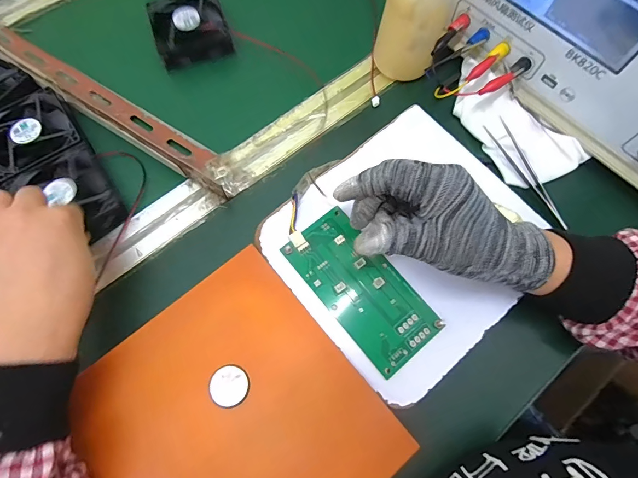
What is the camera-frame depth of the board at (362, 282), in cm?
29.9
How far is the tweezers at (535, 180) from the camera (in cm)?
34.2
